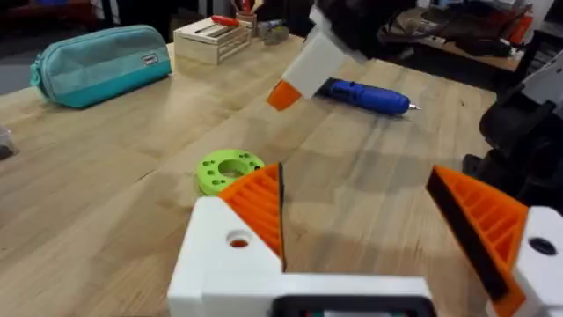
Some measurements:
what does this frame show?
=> A white gripper with orange pads is open over a wooden table with a green ring, a blue tool, a teal pouch and a wooden box, and another white and orange gripper arm is in view.
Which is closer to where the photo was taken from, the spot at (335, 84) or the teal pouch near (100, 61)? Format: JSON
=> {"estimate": "teal pouch near (100, 61)"}
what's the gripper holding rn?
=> Nothing, the jaws are empty.
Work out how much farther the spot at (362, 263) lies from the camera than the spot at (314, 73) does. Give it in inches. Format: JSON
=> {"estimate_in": 2.4}
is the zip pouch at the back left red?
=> No, the zip pouch is teal.
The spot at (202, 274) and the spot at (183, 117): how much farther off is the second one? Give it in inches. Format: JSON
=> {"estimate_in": 17.2}
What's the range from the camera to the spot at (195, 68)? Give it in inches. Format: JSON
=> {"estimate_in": 27.7}
